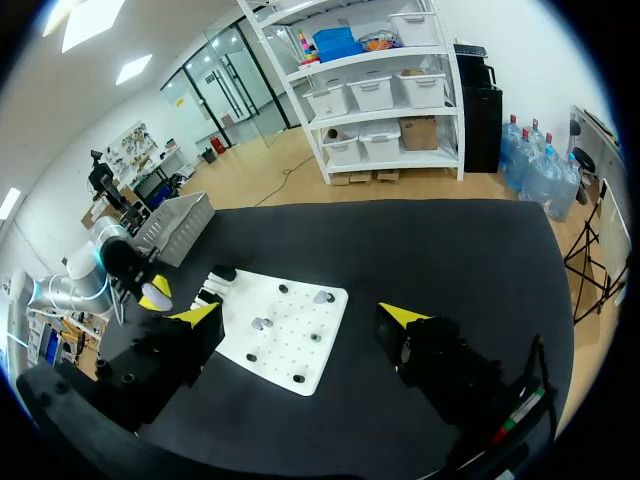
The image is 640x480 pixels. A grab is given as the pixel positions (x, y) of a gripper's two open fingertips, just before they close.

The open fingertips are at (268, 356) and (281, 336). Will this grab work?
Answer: No

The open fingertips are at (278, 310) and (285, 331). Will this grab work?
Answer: No

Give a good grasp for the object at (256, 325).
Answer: [[264, 314], [266, 340]]

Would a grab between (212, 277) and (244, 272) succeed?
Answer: Yes

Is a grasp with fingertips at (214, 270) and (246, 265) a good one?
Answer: No

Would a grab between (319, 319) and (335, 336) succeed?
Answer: No

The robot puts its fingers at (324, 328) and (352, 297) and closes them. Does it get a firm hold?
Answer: No

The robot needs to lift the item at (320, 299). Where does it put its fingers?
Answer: [[310, 317], [340, 285]]

